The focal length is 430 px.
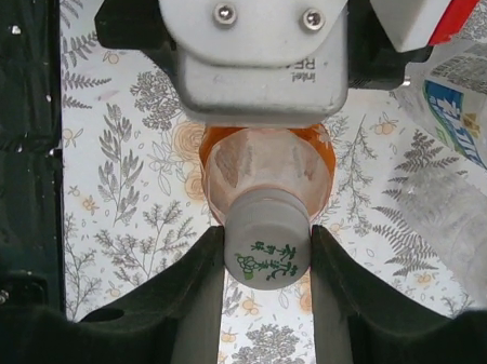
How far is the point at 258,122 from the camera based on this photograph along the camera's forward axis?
111 millimetres

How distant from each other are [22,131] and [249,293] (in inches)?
9.85

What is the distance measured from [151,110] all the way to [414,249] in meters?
0.286

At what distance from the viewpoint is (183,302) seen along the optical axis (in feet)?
0.271

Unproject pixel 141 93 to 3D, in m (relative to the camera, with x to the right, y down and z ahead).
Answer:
(-0.080, -0.070, 0.341)

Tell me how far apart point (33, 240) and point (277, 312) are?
243mm

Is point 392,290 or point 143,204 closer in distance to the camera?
point 392,290

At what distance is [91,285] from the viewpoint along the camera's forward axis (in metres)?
0.411

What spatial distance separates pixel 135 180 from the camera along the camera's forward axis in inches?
14.61

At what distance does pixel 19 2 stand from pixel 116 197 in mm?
163

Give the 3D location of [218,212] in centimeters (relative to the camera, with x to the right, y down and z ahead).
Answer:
(-1.0, 1.2, 16.6)

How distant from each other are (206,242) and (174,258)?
294mm

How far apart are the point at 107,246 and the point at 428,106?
0.296 m

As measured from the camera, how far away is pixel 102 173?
1.202 ft

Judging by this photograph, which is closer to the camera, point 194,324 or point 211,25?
point 194,324

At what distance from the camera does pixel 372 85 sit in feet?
0.359

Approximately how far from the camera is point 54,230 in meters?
0.391

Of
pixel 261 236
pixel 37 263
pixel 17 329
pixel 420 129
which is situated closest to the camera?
pixel 17 329

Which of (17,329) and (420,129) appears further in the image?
(420,129)

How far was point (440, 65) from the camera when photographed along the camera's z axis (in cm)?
27.3

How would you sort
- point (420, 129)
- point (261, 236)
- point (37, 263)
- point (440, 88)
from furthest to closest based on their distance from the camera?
point (37, 263) → point (420, 129) → point (440, 88) → point (261, 236)

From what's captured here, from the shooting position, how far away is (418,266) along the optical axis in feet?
1.405

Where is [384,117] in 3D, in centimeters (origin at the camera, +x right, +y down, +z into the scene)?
(12.3, -5.6, 36.1)
